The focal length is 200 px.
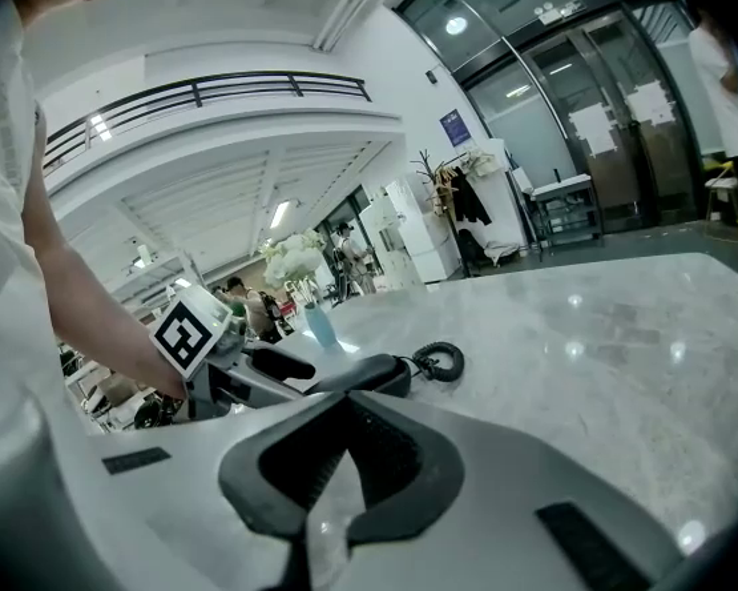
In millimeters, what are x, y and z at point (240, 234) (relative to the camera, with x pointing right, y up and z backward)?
(-2522, 1190, -3399)

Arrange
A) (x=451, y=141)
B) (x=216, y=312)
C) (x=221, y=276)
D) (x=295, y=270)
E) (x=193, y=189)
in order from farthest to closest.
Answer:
(x=221, y=276), (x=451, y=141), (x=193, y=189), (x=295, y=270), (x=216, y=312)

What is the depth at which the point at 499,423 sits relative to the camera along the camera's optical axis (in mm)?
155

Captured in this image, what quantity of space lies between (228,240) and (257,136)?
2.597 meters

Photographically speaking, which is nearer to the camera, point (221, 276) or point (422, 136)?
point (422, 136)

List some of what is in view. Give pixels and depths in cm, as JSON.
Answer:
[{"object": "handset", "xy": [358, 376], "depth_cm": 22.4}]

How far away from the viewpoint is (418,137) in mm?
2325

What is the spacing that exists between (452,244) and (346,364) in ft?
9.178

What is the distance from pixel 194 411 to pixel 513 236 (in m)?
2.940

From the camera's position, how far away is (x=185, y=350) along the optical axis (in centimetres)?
14.9

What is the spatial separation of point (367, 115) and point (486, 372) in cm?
309.1

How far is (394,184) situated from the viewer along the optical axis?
8.428 feet

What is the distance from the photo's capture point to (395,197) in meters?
2.644

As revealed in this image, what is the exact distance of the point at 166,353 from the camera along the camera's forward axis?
0.462 feet

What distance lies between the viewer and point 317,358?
0.467m

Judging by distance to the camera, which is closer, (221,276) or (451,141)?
(451,141)

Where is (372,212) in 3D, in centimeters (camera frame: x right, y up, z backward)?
(7.7, 132.9, -308.0)

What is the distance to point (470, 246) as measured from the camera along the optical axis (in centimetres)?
241.8
